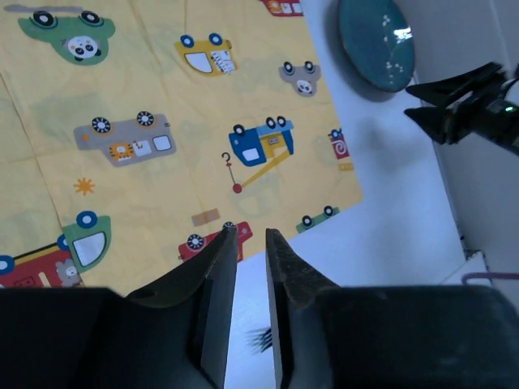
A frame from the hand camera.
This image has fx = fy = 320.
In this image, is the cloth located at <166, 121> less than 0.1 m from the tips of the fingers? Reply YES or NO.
NO
